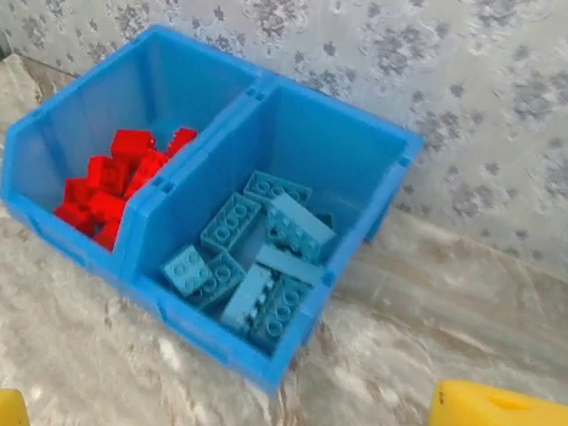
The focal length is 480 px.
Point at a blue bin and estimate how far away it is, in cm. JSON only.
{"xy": [260, 122], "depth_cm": 45.3}
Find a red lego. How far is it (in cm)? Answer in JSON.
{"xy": [130, 144], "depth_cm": 51.1}
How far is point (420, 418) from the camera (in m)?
0.38
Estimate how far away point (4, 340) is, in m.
0.42
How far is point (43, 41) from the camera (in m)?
0.64
